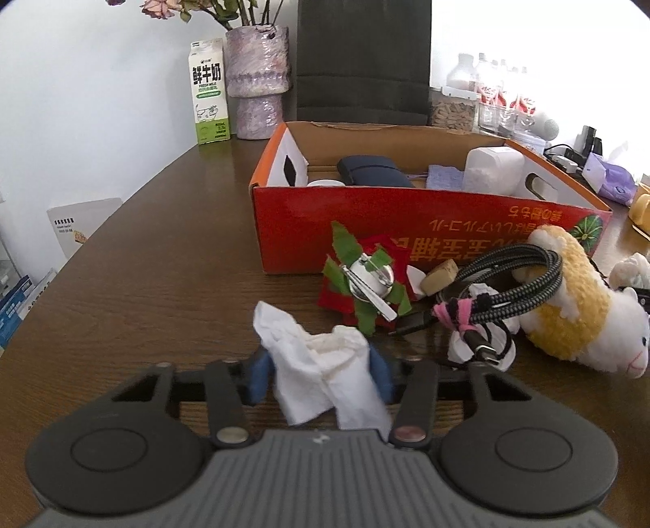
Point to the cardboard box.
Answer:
(406,236)

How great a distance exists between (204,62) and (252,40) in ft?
0.383

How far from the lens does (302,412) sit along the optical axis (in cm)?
12.6

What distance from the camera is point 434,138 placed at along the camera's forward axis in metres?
0.370

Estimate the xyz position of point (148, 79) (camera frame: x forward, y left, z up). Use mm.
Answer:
(562, 443, 490)

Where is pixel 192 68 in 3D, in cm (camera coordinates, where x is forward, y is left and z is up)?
(47.5, 26.4, 41.6)

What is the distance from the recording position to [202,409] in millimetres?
142

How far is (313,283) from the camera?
224mm

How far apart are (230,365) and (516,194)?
40.7 cm

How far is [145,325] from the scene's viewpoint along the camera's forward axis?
0.190 m

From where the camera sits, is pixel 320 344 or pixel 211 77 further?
pixel 211 77

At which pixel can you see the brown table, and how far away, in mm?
(154, 260), 250 mm

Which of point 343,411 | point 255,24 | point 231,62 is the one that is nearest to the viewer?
point 343,411

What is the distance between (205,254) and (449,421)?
22.8cm

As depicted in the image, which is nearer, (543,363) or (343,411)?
(343,411)

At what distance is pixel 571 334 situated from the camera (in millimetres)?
130

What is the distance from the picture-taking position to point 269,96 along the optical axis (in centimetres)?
52.2

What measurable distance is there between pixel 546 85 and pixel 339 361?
86.9 cm

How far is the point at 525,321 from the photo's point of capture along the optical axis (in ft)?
0.527

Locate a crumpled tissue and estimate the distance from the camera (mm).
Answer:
[321, 366], 124 mm
